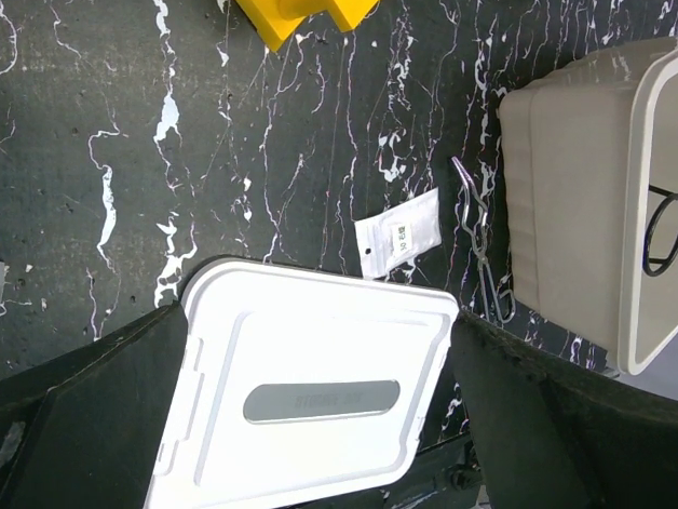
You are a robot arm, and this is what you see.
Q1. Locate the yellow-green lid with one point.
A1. Not visible

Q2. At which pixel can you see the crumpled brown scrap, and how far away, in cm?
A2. Not visible

